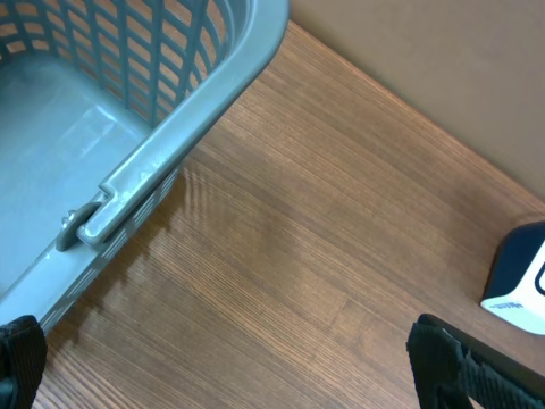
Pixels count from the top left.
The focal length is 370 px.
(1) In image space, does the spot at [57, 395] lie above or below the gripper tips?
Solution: below
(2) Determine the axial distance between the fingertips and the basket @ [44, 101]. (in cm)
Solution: 34.2 cm
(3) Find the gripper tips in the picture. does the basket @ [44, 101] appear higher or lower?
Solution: higher
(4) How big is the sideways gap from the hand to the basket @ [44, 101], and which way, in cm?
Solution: left: 20.4 cm
